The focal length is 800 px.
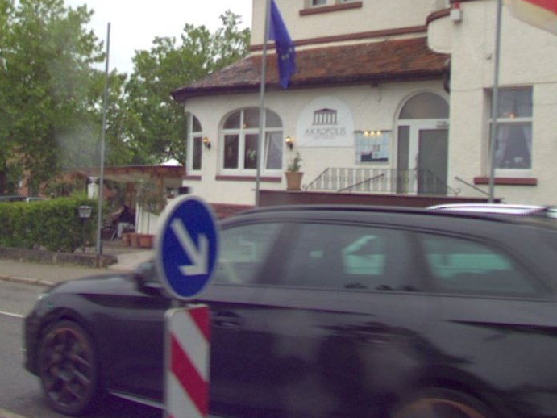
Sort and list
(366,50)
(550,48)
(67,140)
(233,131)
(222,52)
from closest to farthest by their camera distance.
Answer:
(550,48), (366,50), (233,131), (67,140), (222,52)

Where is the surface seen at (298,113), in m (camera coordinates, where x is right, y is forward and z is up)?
(0.46, 20.79, 2.38)

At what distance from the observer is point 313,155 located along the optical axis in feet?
67.3

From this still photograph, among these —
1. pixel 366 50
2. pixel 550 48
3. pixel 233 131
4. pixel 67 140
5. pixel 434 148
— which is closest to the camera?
pixel 550 48

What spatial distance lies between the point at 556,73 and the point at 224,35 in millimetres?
41555

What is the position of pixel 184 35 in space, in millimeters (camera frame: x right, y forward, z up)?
(-6735, 57035, 12102)

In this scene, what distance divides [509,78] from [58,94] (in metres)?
23.5

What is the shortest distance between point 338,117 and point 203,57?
121 feet

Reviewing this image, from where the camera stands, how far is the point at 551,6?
12924 mm

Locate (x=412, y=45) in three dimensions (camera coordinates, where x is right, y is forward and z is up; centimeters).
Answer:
(322, 2044, 394)

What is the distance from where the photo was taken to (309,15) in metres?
22.8

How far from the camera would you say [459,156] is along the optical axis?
1774cm

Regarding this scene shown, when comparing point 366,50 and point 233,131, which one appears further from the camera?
point 233,131

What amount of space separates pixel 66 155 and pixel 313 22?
15583 mm

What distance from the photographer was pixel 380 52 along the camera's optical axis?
20.7 m

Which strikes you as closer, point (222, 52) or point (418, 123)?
point (418, 123)

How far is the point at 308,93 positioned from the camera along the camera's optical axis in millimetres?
20600

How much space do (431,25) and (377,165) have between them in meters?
3.46

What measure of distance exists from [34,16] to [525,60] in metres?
27.1

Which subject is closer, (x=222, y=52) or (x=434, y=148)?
(x=434, y=148)

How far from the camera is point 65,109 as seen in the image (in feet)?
132

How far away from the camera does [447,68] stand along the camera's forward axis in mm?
17834

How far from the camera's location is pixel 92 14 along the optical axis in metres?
35.3
